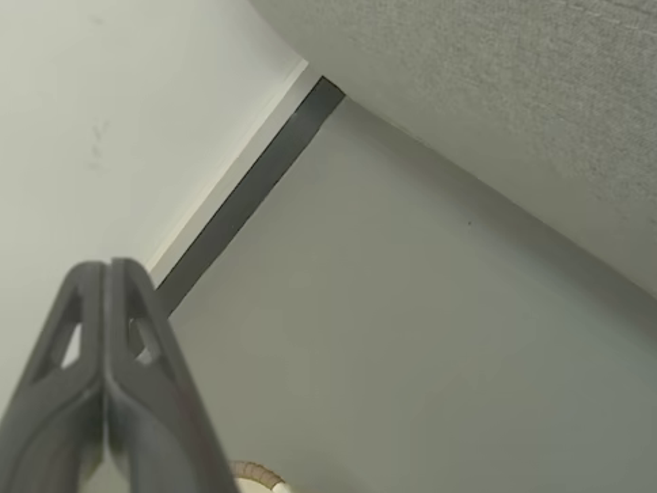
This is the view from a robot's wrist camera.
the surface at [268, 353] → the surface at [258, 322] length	37 mm
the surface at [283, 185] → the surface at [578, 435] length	378 mm
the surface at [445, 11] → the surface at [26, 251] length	504 mm
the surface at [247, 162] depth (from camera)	708 mm
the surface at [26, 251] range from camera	629 mm
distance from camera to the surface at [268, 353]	678 mm
